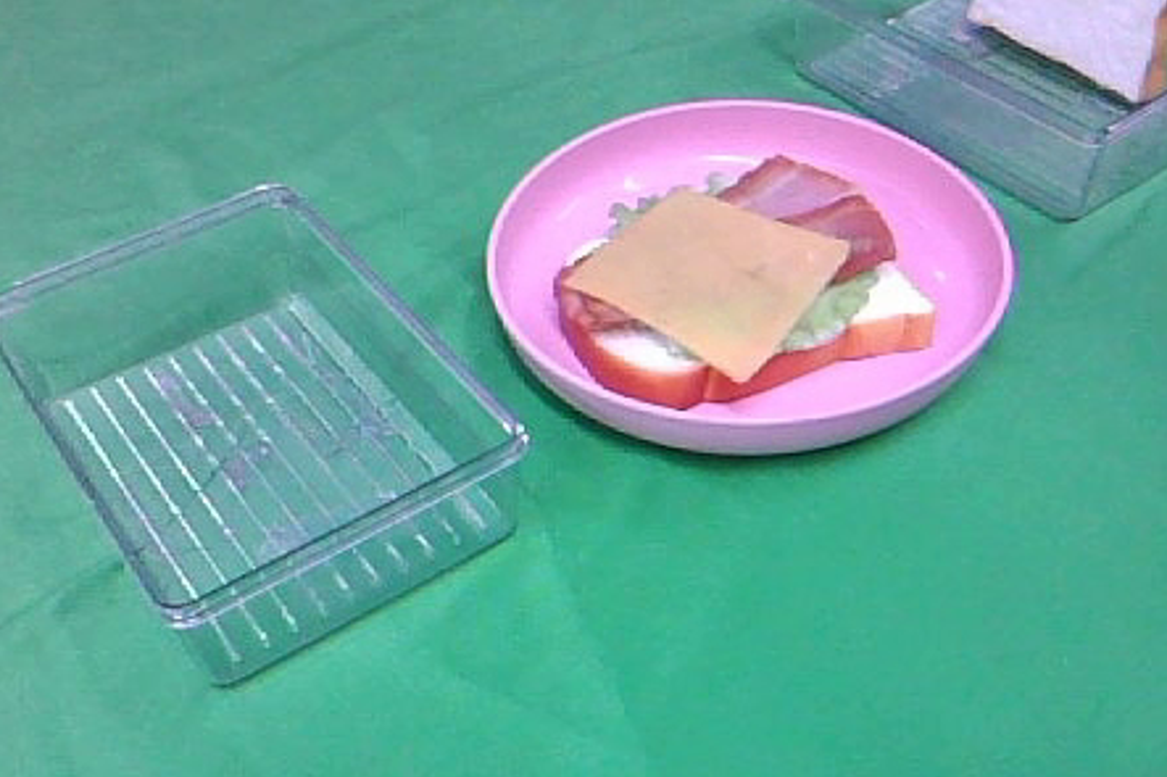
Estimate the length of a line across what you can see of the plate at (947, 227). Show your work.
Physical span ≈ 20.7 cm
Opposite edges: (488, 277), (1012, 277)
Span in pixels = 1012 − 488 = 524 px
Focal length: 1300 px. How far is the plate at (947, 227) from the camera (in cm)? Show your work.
Depth = focal length × physical span / span in pixels = 1300 × 20.7 / 524 = 51.4 cm
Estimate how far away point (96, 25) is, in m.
0.731
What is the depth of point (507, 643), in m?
0.441
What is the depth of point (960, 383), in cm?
51.7
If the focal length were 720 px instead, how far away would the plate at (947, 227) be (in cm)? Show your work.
Depth = focal length × physical span / span in pixels = 720 × 20.7 / 524 = 28.4 cm
